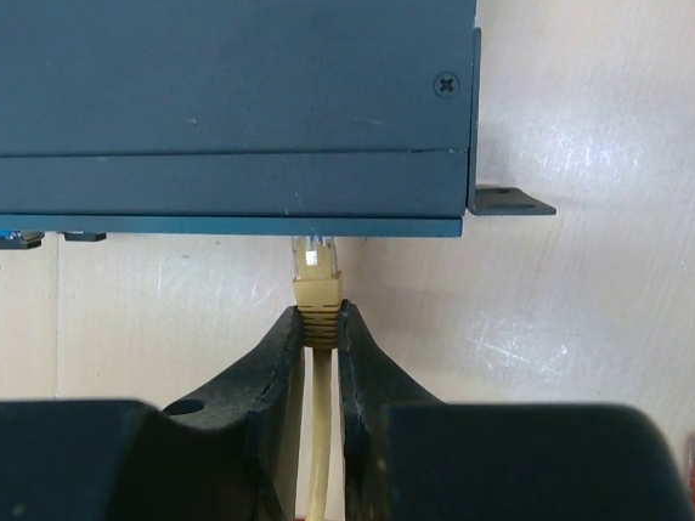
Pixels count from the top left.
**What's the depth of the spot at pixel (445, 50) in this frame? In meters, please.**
About 0.106 meters from the camera.

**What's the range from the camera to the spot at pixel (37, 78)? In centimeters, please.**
Close to 11.9 centimeters.

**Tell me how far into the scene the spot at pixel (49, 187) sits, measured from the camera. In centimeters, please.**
Maybe 12.6 centimeters.

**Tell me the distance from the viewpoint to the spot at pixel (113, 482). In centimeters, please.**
3.1 centimeters.

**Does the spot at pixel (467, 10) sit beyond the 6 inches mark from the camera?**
nope

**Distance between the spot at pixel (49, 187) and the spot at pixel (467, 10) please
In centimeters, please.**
My estimate is 11.4 centimeters.

